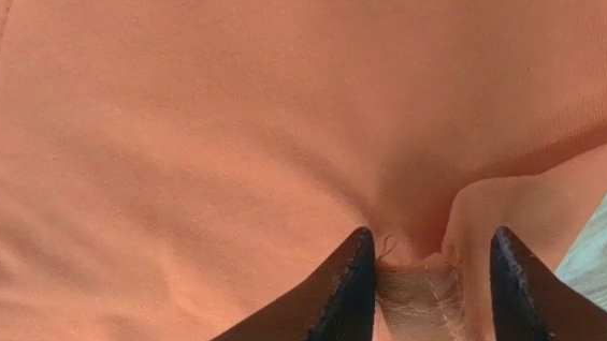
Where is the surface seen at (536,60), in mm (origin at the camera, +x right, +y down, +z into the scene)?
(46, -22, 131)

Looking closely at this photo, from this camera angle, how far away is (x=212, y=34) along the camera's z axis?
14.4cm

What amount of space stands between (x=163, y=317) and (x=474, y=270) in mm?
79

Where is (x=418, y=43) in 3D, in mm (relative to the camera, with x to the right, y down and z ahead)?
(23, -25, 135)

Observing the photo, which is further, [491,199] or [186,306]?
[186,306]

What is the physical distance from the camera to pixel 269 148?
15.4 centimetres

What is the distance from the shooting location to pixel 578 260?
0.508 ft

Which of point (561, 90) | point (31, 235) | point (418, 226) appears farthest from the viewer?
point (31, 235)

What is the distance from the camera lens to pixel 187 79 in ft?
0.492

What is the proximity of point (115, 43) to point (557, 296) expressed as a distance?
10.0 centimetres

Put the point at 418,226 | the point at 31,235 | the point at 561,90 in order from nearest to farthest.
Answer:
the point at 561,90 < the point at 418,226 < the point at 31,235

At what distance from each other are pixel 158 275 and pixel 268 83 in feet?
0.192

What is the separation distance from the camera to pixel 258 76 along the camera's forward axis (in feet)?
0.479

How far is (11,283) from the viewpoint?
18.6 cm

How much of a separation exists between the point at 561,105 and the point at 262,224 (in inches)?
2.87

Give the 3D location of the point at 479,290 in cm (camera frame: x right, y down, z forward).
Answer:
(4.1, 2.8, 15.8)

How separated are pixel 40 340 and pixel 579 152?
0.144m

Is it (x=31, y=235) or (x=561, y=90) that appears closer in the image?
(x=561, y=90)

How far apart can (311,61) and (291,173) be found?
2.7 centimetres

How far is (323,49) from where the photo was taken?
0.460 ft

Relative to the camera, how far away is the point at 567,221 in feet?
0.485

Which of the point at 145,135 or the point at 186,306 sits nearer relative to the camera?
the point at 145,135

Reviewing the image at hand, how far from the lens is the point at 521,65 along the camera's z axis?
0.433ft
